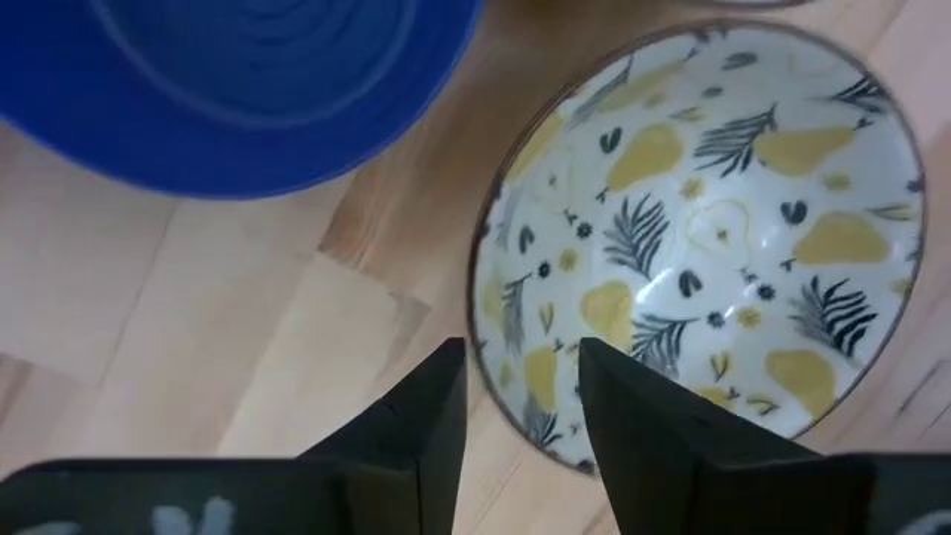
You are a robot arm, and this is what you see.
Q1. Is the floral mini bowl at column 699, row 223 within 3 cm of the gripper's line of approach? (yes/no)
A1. no

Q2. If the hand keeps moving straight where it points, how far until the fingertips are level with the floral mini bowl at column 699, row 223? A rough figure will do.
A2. 2 in

